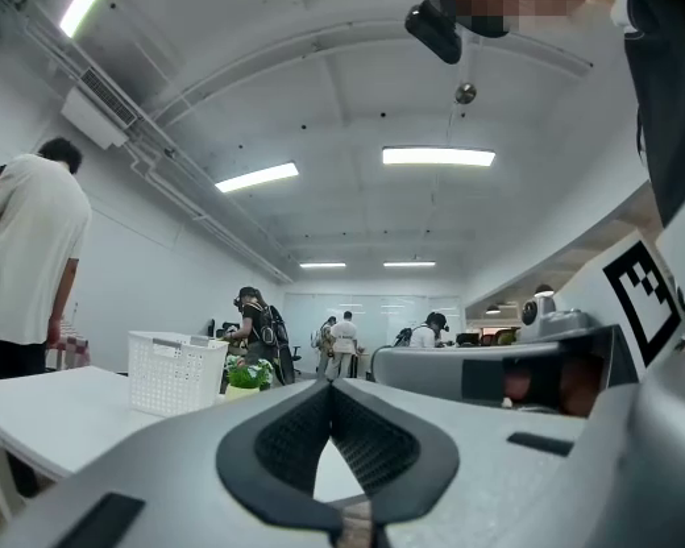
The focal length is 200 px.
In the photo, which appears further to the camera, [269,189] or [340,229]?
[340,229]

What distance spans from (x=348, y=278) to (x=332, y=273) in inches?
19.65

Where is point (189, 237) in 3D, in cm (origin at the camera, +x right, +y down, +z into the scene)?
(-269.1, -67.2, 293.9)

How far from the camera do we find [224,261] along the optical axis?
3834 mm

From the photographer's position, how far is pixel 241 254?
438.8cm

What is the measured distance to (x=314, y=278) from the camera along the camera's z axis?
5815mm

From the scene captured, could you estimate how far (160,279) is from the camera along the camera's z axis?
7.870ft

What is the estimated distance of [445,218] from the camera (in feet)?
13.192

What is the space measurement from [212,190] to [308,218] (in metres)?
2.052

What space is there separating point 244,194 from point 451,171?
370.8 centimetres

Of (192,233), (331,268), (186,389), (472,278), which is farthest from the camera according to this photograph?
(331,268)

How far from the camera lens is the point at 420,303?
5046mm

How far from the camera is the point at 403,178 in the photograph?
10.175 feet

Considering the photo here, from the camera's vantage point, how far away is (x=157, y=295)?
2344 millimetres

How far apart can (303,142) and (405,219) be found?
263.1 centimetres

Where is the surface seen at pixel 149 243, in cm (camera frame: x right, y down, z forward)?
(-284.7, -50.1, 220.5)

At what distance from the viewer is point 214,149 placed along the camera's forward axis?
2433mm

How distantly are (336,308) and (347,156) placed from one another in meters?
3.793

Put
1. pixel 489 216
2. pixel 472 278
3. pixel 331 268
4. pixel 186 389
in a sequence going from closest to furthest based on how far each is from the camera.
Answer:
pixel 186 389 → pixel 489 216 → pixel 472 278 → pixel 331 268

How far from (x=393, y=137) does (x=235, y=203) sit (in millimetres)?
2492

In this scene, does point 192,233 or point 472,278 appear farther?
point 472,278

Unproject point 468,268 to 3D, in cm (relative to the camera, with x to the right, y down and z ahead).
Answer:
(333.7, -18.2, 484.6)

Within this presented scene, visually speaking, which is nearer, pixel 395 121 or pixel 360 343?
pixel 395 121
